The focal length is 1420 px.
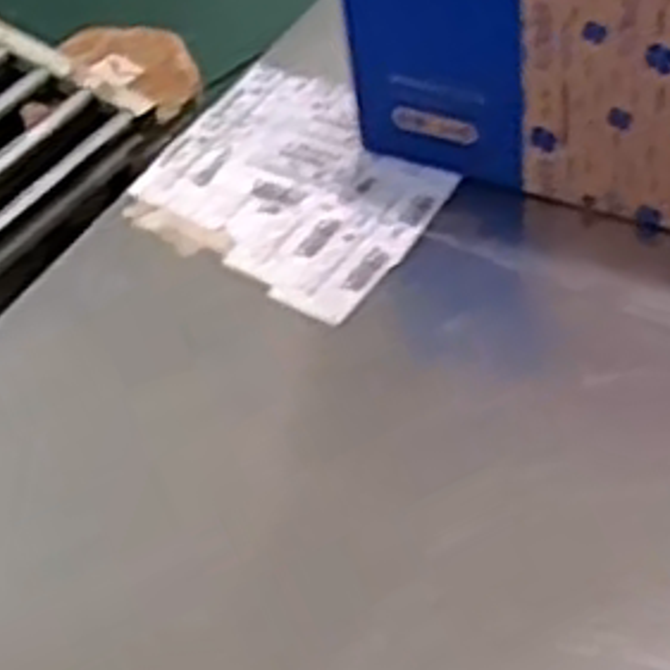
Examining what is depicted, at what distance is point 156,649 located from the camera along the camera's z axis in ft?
3.697

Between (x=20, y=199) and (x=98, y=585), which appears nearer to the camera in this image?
(x=98, y=585)

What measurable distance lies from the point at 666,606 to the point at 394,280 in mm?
383

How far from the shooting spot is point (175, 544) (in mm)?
1148

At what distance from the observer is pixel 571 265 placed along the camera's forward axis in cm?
126.5

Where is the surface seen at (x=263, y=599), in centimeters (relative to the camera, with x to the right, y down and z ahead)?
(-5.7, 21.2, 113.4)

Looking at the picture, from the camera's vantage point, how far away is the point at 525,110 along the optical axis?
4.057 feet

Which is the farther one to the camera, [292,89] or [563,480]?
[292,89]

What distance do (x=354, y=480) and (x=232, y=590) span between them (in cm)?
13.1

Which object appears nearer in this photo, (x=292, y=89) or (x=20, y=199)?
(x=292, y=89)

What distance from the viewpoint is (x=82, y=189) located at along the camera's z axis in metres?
1.966

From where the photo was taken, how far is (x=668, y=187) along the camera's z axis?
4.010 ft

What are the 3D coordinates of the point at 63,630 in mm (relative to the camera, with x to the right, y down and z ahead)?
(-214, 233, 1126)

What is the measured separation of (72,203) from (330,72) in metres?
0.609

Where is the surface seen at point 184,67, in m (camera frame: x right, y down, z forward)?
(-0.236, -0.422, 2.288)

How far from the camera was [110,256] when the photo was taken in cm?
133.5

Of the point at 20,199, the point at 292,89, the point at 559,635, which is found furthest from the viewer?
the point at 20,199

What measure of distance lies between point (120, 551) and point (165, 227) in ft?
1.100

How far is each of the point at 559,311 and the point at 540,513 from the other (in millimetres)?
210

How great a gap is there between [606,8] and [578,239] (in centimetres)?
25.4

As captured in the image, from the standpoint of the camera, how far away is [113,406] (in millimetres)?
1225

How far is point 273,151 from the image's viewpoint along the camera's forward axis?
139.0 cm

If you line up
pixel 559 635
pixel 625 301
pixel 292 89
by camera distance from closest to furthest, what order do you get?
pixel 559 635
pixel 625 301
pixel 292 89
